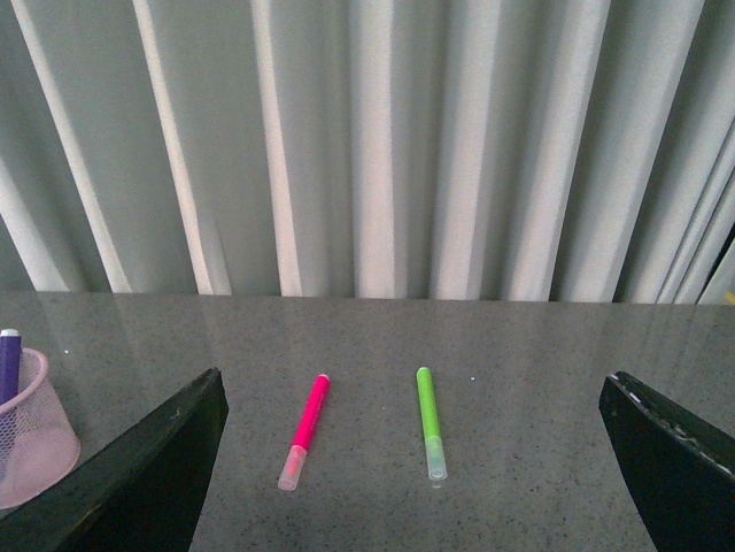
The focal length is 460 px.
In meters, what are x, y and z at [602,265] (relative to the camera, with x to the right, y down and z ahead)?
(0.318, -0.022, 0.617)

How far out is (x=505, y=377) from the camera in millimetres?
509

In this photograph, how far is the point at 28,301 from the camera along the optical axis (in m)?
0.661

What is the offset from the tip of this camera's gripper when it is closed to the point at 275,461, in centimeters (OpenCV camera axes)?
(-9.1, 13.9, 30.9)

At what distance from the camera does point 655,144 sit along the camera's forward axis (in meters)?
0.524

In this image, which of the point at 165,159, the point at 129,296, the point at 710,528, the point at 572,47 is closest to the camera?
the point at 710,528

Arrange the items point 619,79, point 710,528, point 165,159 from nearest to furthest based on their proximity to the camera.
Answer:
1. point 710,528
2. point 619,79
3. point 165,159

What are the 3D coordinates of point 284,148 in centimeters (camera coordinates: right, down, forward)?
(-10.2, -16.1, 55.5)

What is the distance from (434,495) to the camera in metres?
0.379

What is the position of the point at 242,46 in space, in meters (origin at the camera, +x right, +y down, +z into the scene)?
(-0.147, -0.276, 0.533)

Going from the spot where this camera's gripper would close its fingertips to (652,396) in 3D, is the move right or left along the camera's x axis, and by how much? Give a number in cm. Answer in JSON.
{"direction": "right", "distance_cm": 4.6}

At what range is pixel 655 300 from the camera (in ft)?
2.120

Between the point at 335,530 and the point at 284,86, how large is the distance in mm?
456

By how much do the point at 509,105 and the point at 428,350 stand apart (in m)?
0.313

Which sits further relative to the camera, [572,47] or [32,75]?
[32,75]

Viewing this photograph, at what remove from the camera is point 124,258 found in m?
0.651

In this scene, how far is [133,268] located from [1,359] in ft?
1.066

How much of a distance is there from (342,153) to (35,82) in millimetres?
388

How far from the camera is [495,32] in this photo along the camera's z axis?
0.487m

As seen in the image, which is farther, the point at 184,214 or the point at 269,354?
the point at 184,214

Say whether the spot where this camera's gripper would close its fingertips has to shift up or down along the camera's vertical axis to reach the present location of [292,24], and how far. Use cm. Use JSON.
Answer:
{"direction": "up", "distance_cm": 30.6}

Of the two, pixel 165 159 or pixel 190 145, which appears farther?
pixel 165 159

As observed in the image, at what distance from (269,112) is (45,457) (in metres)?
0.408

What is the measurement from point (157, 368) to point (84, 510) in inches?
20.31

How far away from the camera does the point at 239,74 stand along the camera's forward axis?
551mm

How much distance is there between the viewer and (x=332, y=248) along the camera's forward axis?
2.207ft

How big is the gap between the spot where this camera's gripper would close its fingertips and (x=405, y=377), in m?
0.418
